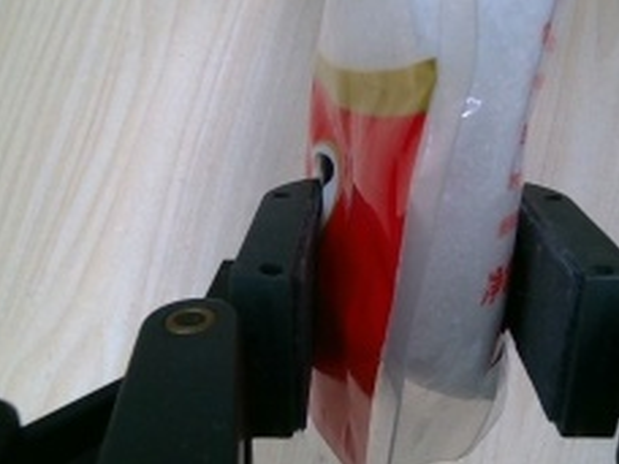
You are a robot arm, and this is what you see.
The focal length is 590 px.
**the depth at the surface at column 289, row 218? [cm] Digits only.**
9.6

**Between the surface at column 232, row 156 and the surface at column 291, row 31, what's the distance? [cm] Digits only.**
6.2

**Where along the depth axis is the surface at column 283, row 69, counting from the camera? [cm] Digits only.**
25.7

**Which one is closer up, the surface at column 291, row 31 or the surface at column 481, row 337?**
surface at column 481, row 337

**the depth at the surface at column 232, row 156? [cm] Digits only.**
25.3

